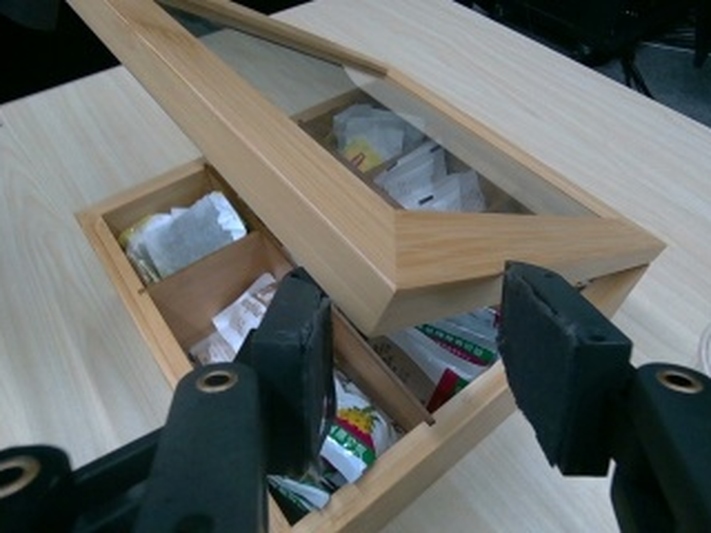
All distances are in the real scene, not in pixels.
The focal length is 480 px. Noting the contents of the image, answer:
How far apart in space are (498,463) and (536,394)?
20.8cm

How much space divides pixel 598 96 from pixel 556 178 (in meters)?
0.258

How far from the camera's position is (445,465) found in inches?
9.49

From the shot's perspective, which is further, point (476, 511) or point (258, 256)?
point (258, 256)

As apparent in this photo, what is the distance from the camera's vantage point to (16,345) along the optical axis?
12.48 inches

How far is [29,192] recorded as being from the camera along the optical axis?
0.408 meters

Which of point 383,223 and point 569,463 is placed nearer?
point 569,463

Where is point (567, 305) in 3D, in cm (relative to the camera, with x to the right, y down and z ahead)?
(3.4, 0.6, 7.6)

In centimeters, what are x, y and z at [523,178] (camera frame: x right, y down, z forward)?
(9.7, -5.0, 27.3)

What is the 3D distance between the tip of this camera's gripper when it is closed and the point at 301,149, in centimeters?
4.2

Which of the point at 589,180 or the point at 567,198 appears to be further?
the point at 589,180

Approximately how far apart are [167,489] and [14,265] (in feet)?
1.266

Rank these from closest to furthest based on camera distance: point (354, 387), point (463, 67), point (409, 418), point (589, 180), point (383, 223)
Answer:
point (383, 223) → point (409, 418) → point (354, 387) → point (589, 180) → point (463, 67)

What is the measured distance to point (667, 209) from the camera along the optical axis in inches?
14.77

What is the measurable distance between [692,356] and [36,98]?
0.611m

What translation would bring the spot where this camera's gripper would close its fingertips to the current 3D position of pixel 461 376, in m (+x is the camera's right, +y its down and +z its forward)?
(0.035, 0.043, 0.105)

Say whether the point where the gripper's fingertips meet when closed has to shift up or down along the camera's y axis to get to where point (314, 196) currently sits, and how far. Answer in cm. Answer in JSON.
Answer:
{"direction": "up", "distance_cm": 2.0}

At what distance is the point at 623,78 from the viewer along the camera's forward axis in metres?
1.597

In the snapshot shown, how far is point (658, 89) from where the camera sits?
1565mm

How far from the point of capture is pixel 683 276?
0.334 m

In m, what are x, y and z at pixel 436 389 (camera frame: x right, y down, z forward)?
(0.038, 0.058, 0.225)

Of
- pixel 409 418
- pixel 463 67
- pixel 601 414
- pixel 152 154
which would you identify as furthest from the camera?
pixel 463 67

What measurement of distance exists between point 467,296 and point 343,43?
0.520m

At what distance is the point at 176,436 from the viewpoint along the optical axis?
57mm

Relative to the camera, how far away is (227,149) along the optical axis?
0.107 metres

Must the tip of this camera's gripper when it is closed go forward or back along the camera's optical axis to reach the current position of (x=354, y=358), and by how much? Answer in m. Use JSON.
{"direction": "forward", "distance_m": 0.122}

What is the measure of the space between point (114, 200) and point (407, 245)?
0.824ft
